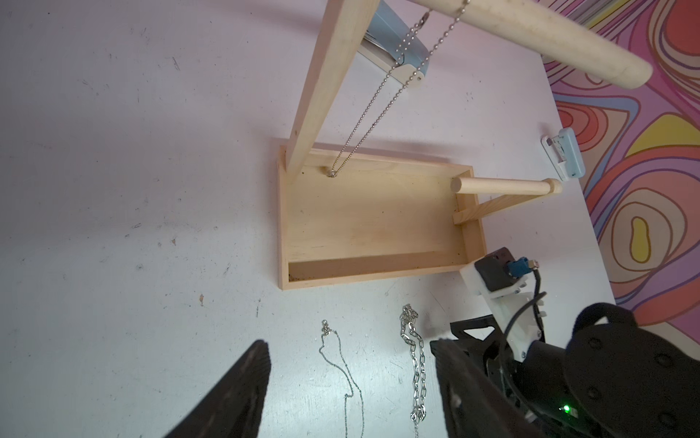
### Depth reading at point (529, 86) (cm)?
59.0 centimetres

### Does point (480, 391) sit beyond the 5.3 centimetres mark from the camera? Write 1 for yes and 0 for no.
1

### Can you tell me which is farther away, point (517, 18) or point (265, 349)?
Point (517, 18)

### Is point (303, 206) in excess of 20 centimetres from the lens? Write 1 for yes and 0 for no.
1

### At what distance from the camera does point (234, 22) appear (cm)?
33.0 centimetres

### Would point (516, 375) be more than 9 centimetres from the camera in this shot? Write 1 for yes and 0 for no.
1

